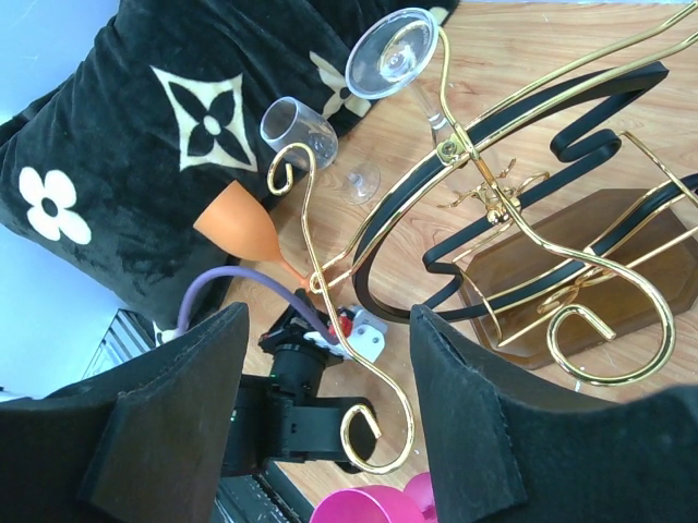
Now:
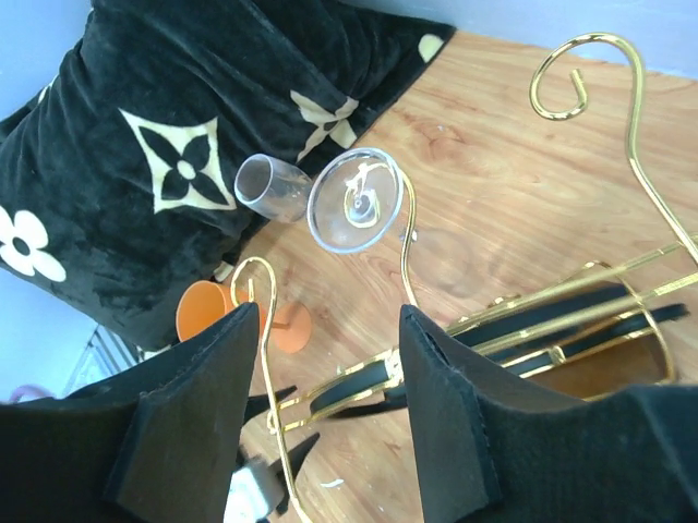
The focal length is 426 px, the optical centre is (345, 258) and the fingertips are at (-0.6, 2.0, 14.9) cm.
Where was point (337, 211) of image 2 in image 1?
[374, 69]
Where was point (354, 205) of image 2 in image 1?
[390, 62]
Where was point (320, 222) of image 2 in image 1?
[357, 77]
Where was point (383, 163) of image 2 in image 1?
[420, 21]
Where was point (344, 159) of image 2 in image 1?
[383, 24]
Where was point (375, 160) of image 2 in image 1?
[413, 20]
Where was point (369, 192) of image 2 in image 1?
[404, 49]
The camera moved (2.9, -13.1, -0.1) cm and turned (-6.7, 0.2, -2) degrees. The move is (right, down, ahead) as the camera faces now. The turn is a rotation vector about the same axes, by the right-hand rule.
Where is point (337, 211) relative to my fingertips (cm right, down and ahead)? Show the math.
Same point in image 1: (374, 69)
Lens distortion: small
Without the rotation = (374, 69) rotated by (6.7, -0.2, 2) degrees = (382, 7)
Parallax in y = 7 - 211 = -204 px
Pixels from centre = 7 - 258 = -251 px
Depth = (focal length * move down - pixels from centre * move ahead) / parallax = (426 * (-13.1) - (-251) * (-0.1)) / (-204) = (-5580.6 - 25.1) / (-204) = -5605.7 / (-204) = 27.5 cm
Right of the camera = (x - centre x) * depth / focal length = (337 - 345) * 27.5 / 426 = -0.5 cm
Down from the camera = (y - centre y) * depth / focal length = (211 - 258) * 27.5 / 426 = -3.0 cm
From the fingertips = (right, down, depth) - fingertips = (-0.5, -3.0, 27.5) - (-0.6, 2.0, 14.9) = (0.1, -5.0, 12.6) cm
Between the fingers? no
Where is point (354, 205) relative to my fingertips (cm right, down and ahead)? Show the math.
Same point in image 1: (390, 62)
Lens distortion: small
Without the rotation = (390, 62) rotated by (6.7, -0.2, 2) degrees = (399, 0)
Parallax in y = 0 - 205 = -205 px
Pixels from centre = 0 - 258 = -258 px
Depth = (focal length * move down - pixels from centre * move ahead) / parallax = (426 * (-13.1) - (-258) * (-0.1)) / (-205) = (-5580.6 - 25.8) / (-205) = -5606.4 / (-205) = 27.3 cm
Right of the camera = (x - centre x) * depth / focal length = (354 - 345) * 27.3 / 426 = 0.6 cm
Down from the camera = (y - centre y) * depth / focal length = (205 - 258) * 27.3 / 426 = -3.4 cm
From the fingertips = (right, down, depth) - fingertips = (0.6, -3.4, 27.3) - (-0.6, 2.0, 14.9) = (1.2, -5.4, 12.4) cm
Between the fingers? no
